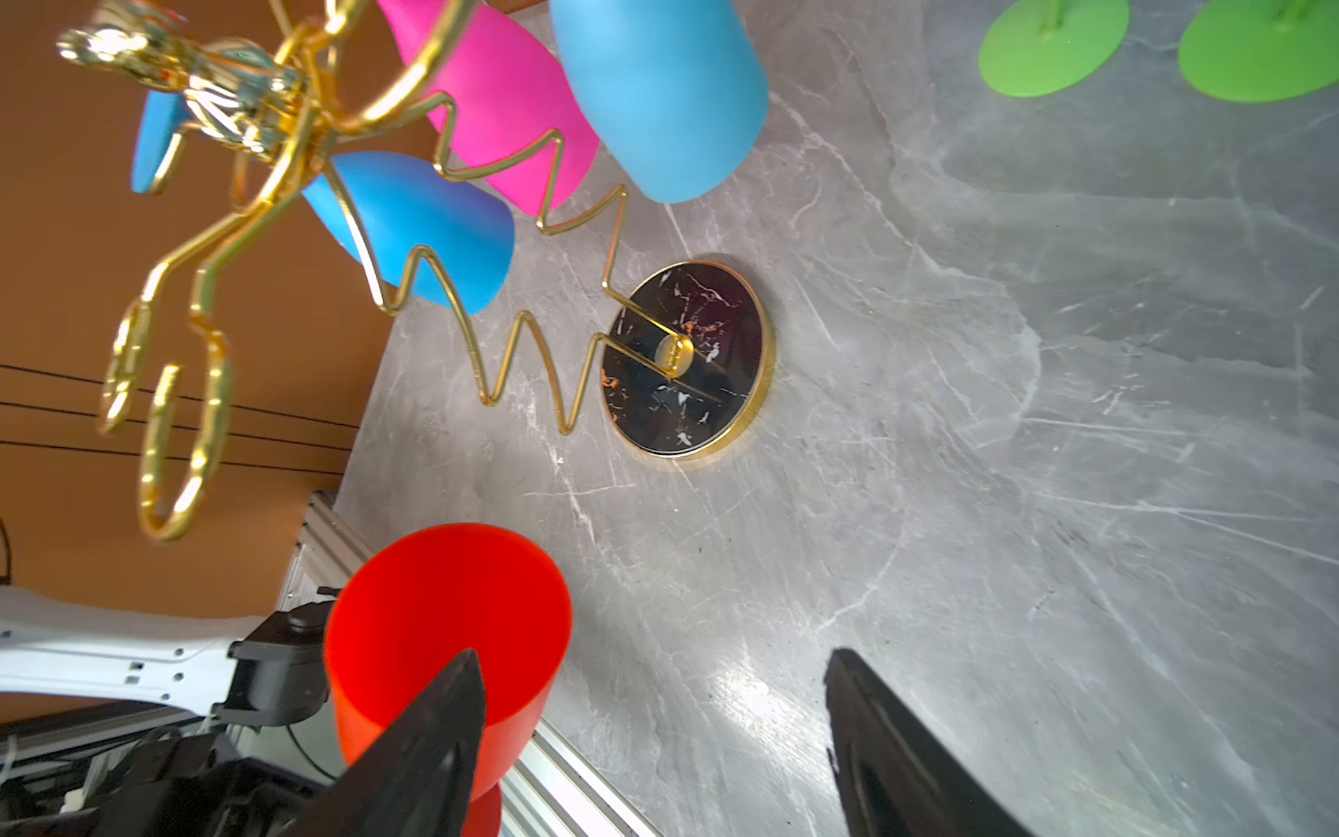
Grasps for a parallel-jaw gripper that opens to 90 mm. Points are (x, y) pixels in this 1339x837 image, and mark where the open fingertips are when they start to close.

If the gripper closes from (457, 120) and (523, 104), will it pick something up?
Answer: Yes

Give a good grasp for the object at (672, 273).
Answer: [[454, 215], [506, 104]]

